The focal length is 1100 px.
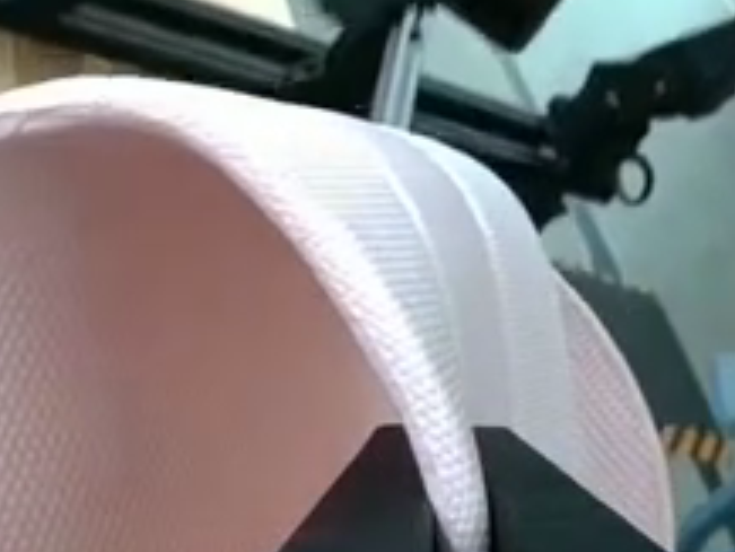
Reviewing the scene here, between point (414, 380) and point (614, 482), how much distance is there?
0.080 metres

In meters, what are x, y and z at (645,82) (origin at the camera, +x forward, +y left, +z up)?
(0.877, -0.221, 0.154)

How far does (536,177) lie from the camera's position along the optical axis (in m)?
0.918

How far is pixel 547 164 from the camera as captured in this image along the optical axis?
92.2 cm

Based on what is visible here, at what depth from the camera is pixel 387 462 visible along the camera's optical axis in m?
0.095

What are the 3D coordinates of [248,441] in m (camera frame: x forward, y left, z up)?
(0.139, 0.015, -0.021)

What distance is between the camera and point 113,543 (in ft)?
0.480

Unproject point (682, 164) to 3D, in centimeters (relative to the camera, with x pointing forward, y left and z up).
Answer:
(345.5, -98.9, 35.0)

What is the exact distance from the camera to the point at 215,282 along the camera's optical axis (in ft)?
0.433

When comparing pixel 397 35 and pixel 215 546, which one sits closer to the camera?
pixel 215 546

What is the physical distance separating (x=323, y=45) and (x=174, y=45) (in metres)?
0.127

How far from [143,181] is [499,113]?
827mm

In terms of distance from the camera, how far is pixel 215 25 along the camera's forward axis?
0.784 m

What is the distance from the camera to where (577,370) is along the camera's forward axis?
0.164 m

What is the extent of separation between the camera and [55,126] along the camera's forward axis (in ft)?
0.392

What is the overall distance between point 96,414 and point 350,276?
2.36 inches

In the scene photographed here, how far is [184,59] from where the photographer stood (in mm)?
744

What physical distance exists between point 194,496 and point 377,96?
63.7cm
